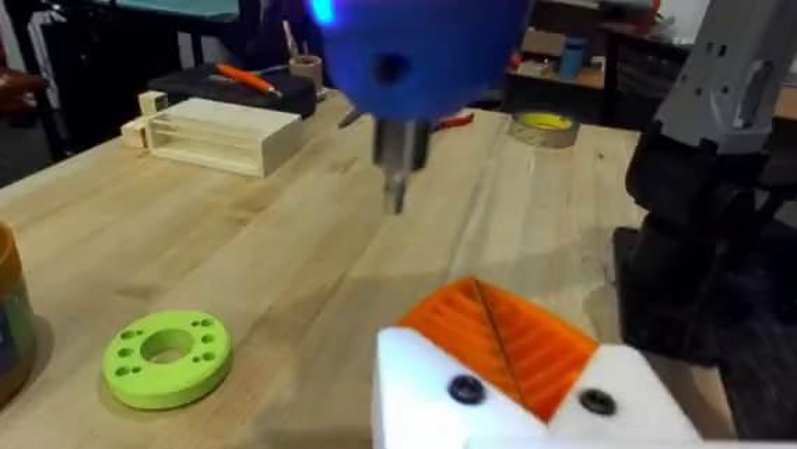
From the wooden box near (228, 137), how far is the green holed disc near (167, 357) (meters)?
0.373
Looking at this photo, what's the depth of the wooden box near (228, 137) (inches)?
26.6
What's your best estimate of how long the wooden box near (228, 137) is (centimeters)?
21.1
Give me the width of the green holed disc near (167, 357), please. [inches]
3.4
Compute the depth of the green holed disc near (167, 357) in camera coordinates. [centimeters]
38.5
